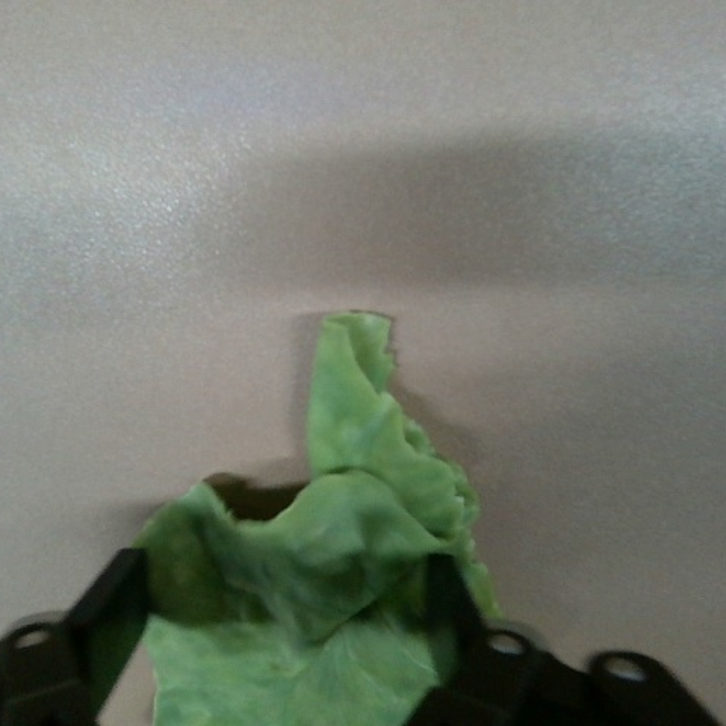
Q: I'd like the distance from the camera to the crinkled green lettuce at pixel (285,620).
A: Roughly 15 cm from the viewpoint.
